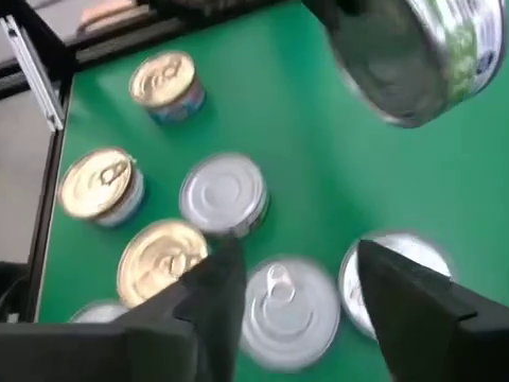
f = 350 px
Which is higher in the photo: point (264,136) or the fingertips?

point (264,136)

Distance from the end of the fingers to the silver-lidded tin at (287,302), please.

17.9 centimetres

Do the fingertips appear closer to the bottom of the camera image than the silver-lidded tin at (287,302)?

no

